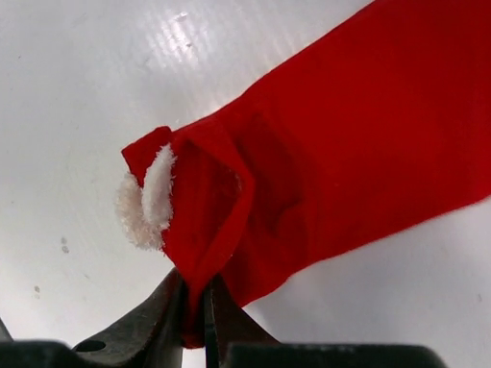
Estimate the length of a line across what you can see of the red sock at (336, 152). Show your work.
Actual size ≈ 7.7 cm
Edge pixels: (289, 60), (380, 238)
Size in pixels = sqrt((380 - 289)^2 + (238 - 60)^2) = 200 px
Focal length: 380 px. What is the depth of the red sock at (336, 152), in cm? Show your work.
Distance from the camera = focal length * actual size / size in pixels = 380 * 7.7 / 200 = 14.6 cm
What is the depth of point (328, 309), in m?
0.169
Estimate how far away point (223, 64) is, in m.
0.157
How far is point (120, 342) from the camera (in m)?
0.075
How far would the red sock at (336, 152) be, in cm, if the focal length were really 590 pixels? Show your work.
Distance from the camera = focal length * actual size / size in pixels = 590 * 7.7 / 200 = 22.7 cm
